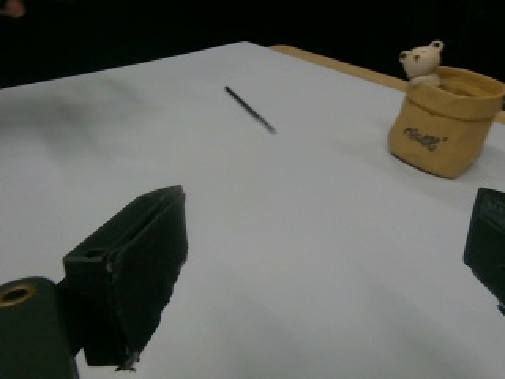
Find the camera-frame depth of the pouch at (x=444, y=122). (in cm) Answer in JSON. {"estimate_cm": 28.0}
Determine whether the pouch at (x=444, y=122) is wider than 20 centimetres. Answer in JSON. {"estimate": false}
